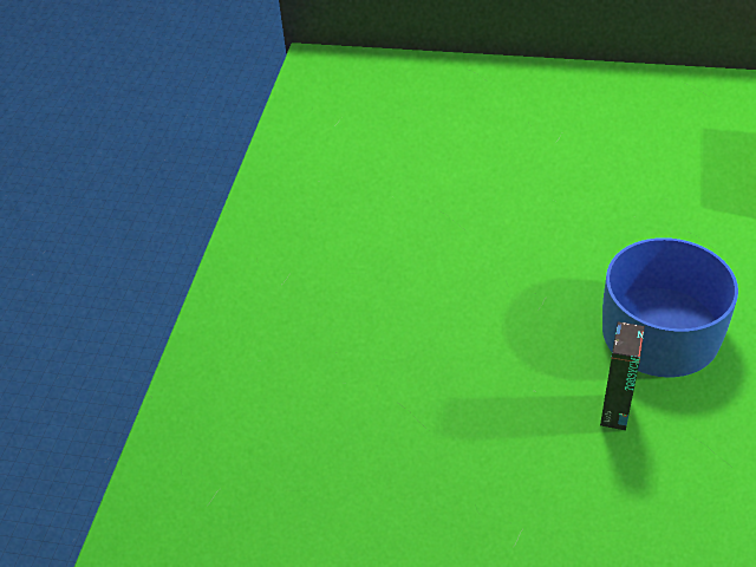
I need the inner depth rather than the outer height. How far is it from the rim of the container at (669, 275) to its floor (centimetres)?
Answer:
7.4
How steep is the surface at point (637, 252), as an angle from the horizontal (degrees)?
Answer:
89
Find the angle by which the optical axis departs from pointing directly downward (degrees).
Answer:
43
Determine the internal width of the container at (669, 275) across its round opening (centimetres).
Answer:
12.9
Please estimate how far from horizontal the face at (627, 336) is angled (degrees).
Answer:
0
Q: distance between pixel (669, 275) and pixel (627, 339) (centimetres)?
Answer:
21.1
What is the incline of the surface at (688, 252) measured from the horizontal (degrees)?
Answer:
90
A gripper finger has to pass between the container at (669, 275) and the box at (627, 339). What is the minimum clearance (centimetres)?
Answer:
3.6
